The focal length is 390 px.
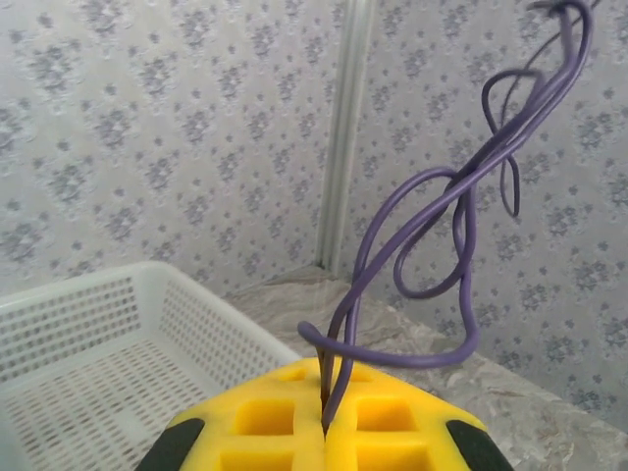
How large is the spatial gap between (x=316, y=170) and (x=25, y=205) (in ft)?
1.607

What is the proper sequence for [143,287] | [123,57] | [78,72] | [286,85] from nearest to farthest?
[78,72], [123,57], [143,287], [286,85]

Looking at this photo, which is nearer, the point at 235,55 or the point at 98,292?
the point at 98,292

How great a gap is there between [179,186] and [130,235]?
0.098 metres

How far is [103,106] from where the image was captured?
0.466m

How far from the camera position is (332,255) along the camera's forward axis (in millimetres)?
873

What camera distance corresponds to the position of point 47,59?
41.1cm

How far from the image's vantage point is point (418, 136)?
0.685m

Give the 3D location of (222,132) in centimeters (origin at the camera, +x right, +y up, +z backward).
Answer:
(-15.0, 16.0, -59.8)

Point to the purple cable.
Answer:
[496,152]

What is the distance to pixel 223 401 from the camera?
70 mm

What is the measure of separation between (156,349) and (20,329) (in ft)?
0.520

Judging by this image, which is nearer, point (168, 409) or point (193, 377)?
point (168, 409)

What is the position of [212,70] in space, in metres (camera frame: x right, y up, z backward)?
(-0.153, 0.239, -0.552)

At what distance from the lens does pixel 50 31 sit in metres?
0.406

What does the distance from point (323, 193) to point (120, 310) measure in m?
0.453

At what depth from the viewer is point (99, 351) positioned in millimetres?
509

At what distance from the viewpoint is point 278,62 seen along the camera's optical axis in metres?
0.629
